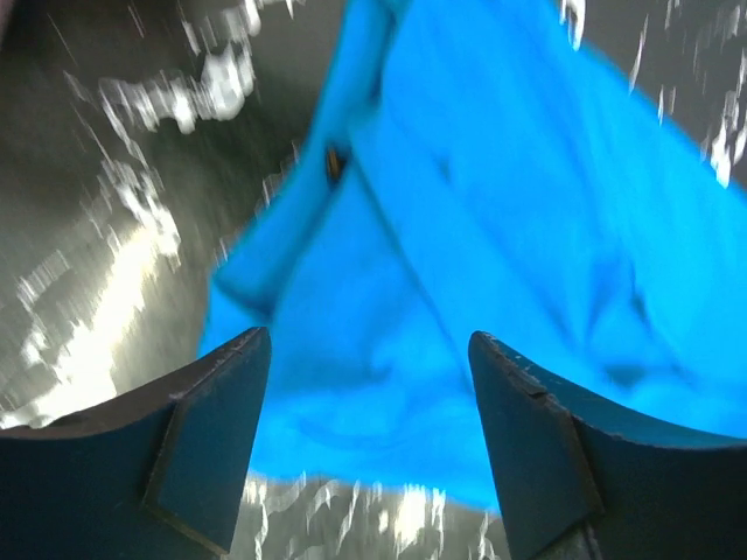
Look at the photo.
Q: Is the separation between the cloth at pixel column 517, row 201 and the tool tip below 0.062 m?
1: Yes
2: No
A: 2
